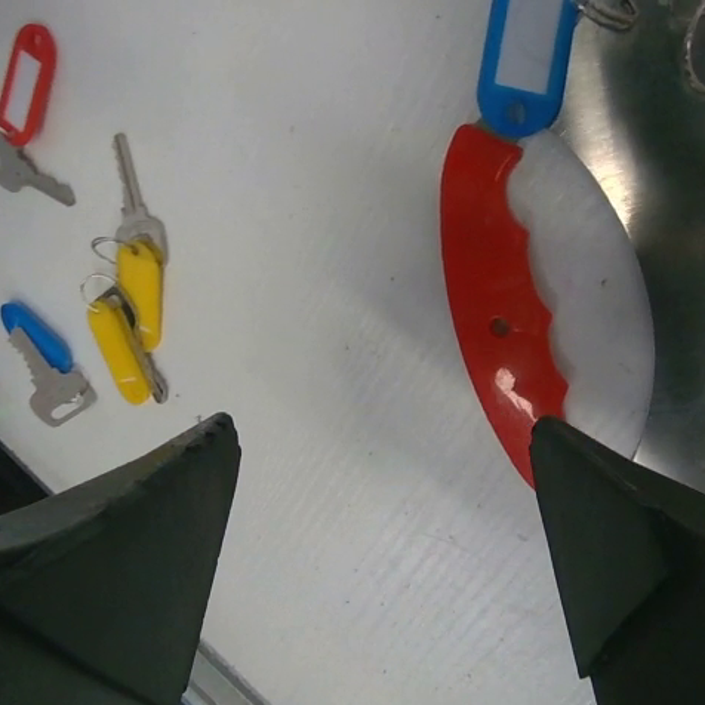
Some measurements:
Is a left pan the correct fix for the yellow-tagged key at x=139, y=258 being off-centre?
Yes.
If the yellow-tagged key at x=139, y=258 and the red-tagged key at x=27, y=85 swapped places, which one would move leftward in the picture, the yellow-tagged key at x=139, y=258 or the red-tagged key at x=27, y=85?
The yellow-tagged key.
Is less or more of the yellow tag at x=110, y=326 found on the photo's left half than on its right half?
More.
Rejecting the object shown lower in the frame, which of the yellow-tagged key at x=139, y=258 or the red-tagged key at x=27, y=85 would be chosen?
The red-tagged key.
